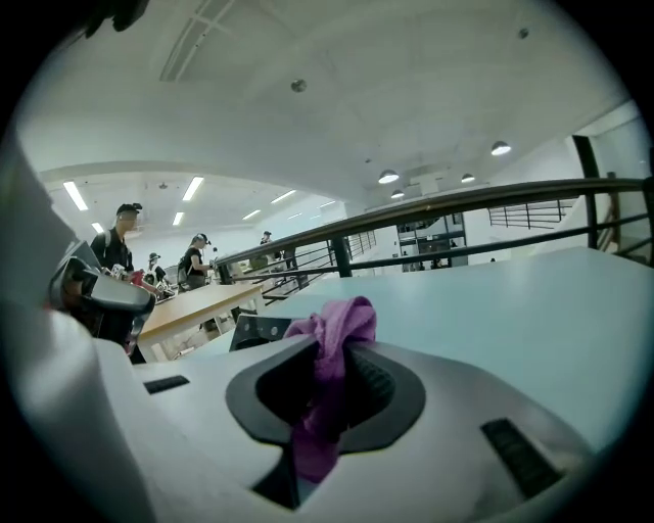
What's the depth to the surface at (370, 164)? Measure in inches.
164 inches
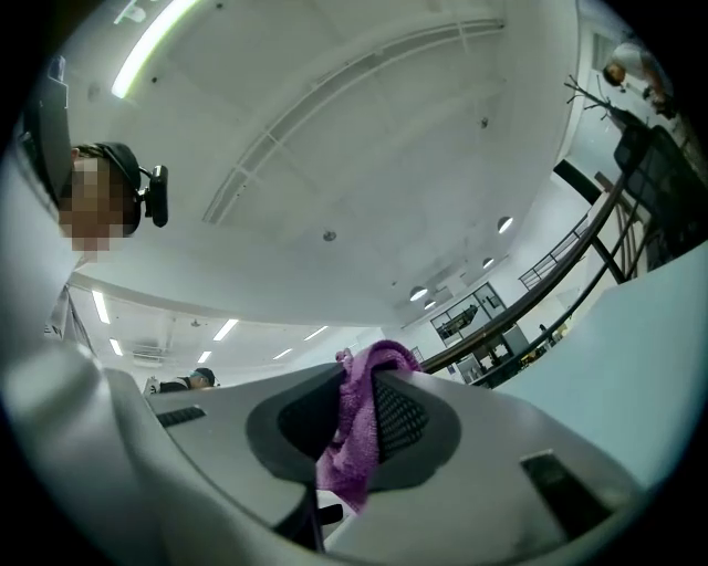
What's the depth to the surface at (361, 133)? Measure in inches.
76 inches
